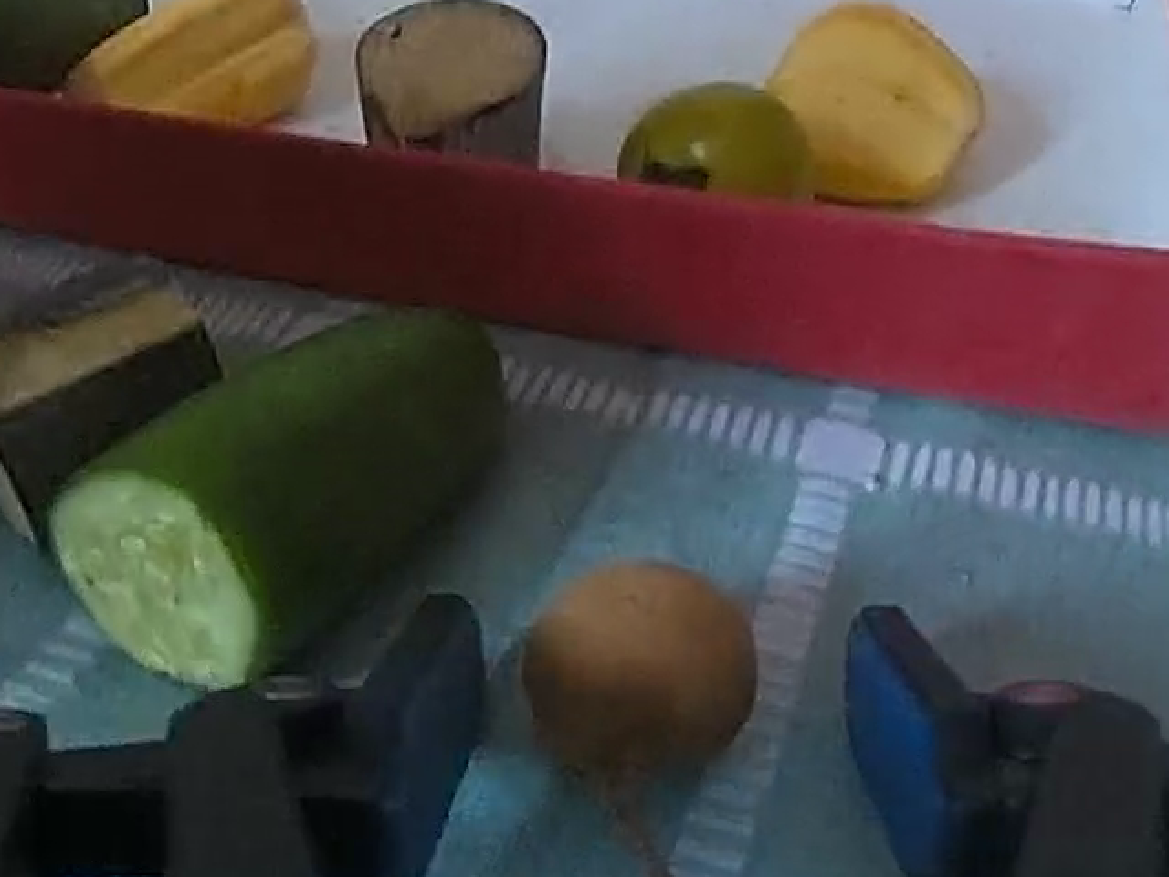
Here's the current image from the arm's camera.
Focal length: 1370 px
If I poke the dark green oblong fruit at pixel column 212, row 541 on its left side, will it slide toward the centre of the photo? yes
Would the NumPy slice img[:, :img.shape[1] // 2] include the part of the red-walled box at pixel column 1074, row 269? no
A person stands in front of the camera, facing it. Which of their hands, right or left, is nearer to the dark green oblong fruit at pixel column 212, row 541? right
